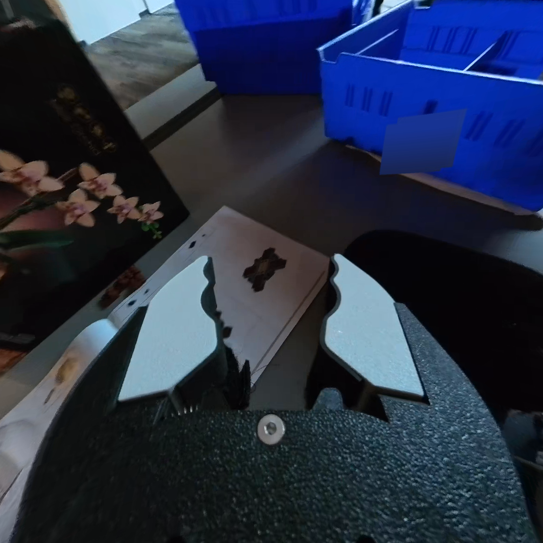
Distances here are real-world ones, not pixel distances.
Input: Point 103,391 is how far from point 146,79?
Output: 3240 millimetres
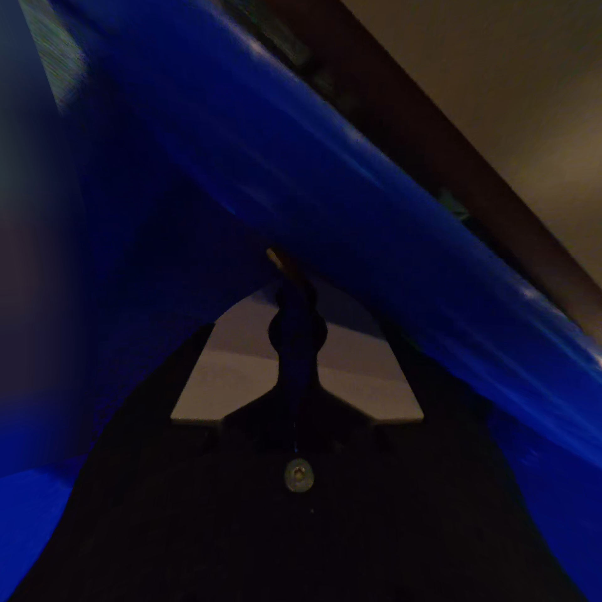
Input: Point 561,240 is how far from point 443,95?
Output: 105 millimetres
